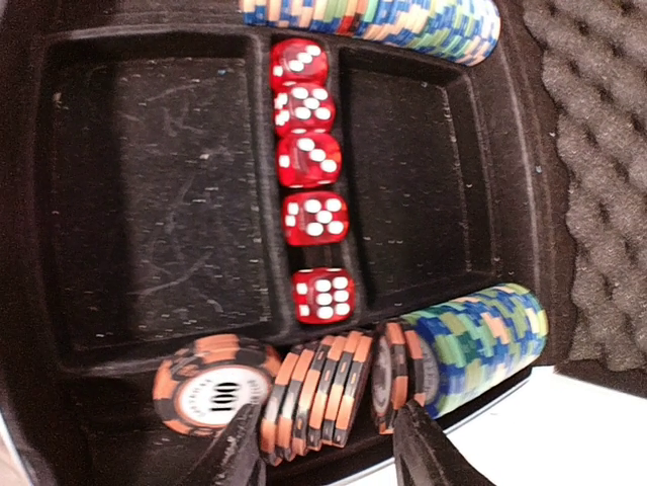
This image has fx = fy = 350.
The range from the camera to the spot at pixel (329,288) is 10.4 centimeters.
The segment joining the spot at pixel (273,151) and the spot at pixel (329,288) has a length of 4.5 centimeters.
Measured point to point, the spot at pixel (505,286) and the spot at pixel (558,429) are 6.7 centimeters apart.
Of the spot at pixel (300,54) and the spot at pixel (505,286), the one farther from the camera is the spot at pixel (505,286).
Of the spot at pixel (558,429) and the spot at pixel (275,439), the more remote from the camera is the spot at pixel (558,429).
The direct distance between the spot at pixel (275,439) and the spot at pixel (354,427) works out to 3.5 centimeters.
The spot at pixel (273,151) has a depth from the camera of 10.4 centimeters.
